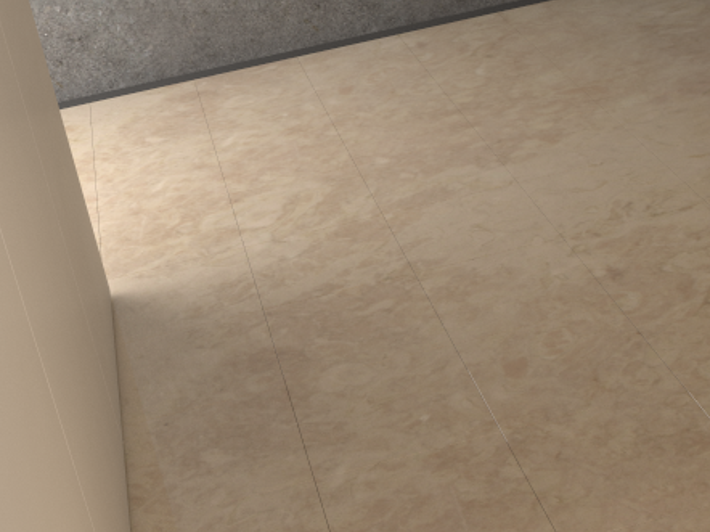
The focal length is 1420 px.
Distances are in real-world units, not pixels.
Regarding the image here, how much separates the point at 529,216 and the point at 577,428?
1046mm

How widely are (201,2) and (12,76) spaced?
2784mm

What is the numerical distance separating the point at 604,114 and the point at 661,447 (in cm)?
181

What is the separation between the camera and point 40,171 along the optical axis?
110 inches

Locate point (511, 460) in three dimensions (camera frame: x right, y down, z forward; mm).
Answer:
(315, 391, 2854)

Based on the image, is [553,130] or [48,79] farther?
[553,130]

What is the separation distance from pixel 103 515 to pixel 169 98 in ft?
9.87

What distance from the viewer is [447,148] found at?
438cm

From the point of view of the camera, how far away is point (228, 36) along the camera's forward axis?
5.47 metres

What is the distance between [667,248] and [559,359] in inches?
22.1

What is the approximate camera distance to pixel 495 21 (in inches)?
214

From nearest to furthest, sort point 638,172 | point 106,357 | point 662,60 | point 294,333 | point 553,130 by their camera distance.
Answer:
point 106,357, point 294,333, point 638,172, point 553,130, point 662,60

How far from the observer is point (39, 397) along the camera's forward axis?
2021mm

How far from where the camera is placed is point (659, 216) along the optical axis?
3.72 meters

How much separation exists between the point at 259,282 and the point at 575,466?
1242 millimetres

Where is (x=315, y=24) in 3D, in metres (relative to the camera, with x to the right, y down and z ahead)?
(-0.15, -0.93, 5.52)

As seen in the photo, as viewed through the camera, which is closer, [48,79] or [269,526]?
[269,526]

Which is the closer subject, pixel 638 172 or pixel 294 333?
pixel 294 333

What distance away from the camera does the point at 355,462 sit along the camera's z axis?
9.66 ft

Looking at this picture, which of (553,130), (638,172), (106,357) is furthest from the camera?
(553,130)

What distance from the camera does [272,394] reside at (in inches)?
128

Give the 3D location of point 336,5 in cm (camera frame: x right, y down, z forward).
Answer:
(-7, -100, 550)

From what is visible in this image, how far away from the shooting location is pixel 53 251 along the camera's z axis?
2.68m
